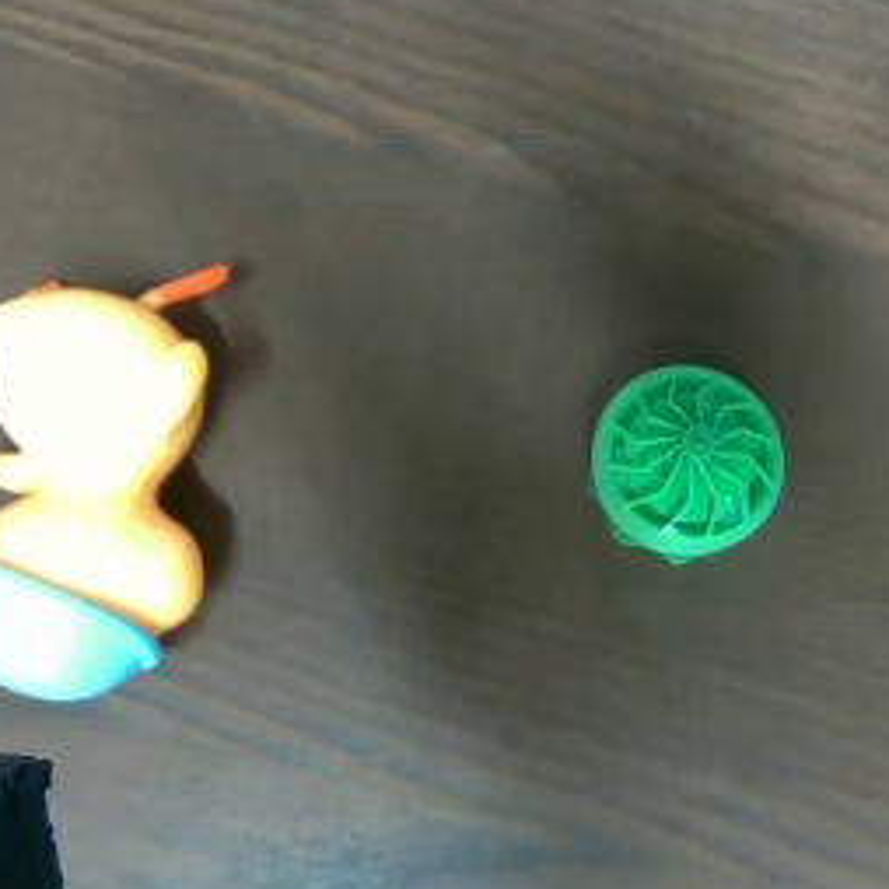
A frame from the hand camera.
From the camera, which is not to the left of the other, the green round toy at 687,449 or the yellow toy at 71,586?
the green round toy

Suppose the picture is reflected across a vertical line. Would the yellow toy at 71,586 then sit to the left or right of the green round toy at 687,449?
right

